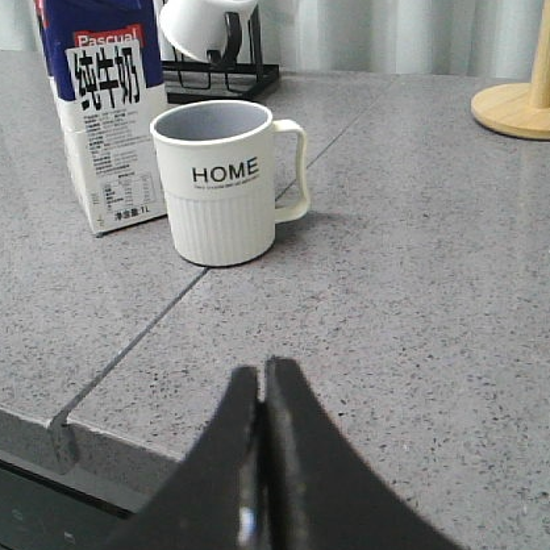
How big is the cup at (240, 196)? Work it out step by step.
Physical size ~ 11.5 cm
Opposite edges: (221, 100), (253, 260)
Size in pixels = sqrt((253 - 221)**2 + (260 - 100)**2) = 163 px
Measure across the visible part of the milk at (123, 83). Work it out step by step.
Physical size ~ 7.7 cm
Opposite edges: (52, 93), (163, 78)
Size in pixels = sqrt((163 - 52)**2 + (93 - 78)**2) = 112 px
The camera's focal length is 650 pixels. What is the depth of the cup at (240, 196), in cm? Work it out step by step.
Distance from the camera = focal length * physical size / size in pixels = 650 * 11.5 / 163 = 45.9 cm
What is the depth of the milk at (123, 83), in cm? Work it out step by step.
Distance from the camera = focal length * physical size / size in pixels = 650 * 7.7 / 112 = 44.7 cm
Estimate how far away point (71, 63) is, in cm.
43.6
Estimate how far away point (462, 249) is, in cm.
45.3
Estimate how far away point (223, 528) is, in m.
0.066
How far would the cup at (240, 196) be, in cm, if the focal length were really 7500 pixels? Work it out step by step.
Distance from the camera = focal length * physical size / size in pixels = 7500 * 11.5 / 163 = 529.1 cm
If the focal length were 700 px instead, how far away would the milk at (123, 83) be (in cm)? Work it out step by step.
Distance from the camera = focal length * physical size / size in pixels = 700 * 7.7 / 112 = 48.1 cm
